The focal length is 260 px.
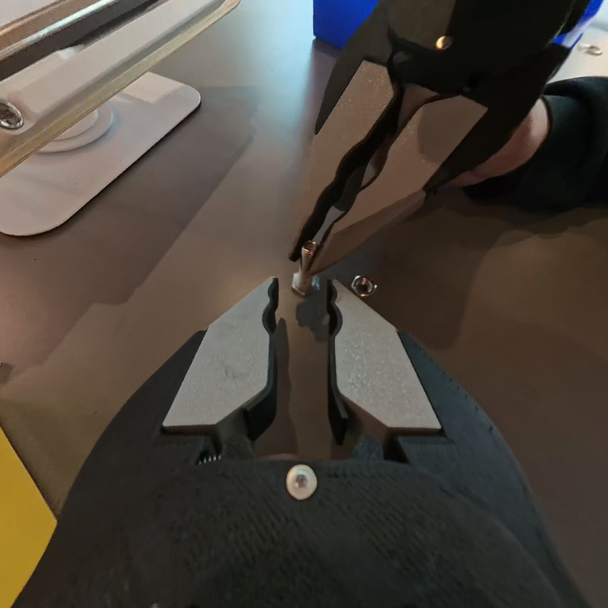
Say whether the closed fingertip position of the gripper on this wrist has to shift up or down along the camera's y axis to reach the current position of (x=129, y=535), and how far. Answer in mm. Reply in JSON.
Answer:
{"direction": "down", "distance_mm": 54}

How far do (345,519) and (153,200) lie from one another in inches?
9.77

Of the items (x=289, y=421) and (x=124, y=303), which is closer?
(x=289, y=421)

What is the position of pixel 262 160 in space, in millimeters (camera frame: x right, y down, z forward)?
(-39, -136, 242)

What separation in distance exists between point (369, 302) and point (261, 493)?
153 millimetres

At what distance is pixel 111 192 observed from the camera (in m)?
0.21

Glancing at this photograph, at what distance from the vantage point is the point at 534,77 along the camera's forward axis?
0.10 m

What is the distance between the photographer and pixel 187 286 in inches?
7.18

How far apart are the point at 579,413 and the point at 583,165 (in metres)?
0.18

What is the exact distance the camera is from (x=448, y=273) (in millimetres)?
201

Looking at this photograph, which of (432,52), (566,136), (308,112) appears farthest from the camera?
(308,112)

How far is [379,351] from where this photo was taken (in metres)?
0.09

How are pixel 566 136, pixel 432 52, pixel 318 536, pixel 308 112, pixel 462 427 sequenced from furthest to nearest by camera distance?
pixel 308 112
pixel 566 136
pixel 432 52
pixel 462 427
pixel 318 536

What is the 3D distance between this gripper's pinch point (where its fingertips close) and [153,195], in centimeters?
16.1

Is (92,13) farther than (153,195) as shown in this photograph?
No

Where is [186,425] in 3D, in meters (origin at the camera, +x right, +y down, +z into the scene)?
(-0.029, 0.030, 0.064)

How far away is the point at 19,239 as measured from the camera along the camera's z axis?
0.19 metres

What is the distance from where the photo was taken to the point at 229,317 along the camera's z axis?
101 mm

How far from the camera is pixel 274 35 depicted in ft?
1.14

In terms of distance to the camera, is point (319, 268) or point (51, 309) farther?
point (51, 309)

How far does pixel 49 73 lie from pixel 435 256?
0.819 feet

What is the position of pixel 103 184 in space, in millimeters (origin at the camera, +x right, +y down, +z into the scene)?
(-167, -99, 212)

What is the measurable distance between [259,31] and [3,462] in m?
0.51

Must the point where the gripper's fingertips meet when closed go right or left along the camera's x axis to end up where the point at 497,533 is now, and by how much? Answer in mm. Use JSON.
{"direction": "right", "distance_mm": 34}

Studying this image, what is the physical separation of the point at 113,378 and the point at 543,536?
0.19 m

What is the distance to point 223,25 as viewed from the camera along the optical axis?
1.146 ft

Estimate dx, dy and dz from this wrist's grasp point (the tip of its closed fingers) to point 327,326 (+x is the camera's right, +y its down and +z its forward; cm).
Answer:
(1.6, 3.0, 2.4)
